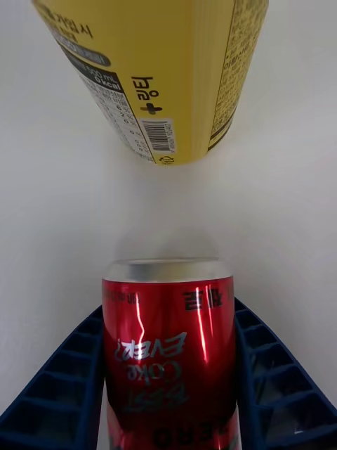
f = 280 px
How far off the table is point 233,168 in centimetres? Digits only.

0.0

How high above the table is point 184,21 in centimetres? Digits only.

9.3

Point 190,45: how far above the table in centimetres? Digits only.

8.6

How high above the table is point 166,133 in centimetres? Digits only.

4.5

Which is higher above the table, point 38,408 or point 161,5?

point 161,5

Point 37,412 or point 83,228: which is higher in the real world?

point 37,412

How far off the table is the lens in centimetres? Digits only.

14.2

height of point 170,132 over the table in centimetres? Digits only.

4.6

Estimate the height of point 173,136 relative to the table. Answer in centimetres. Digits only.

4.2

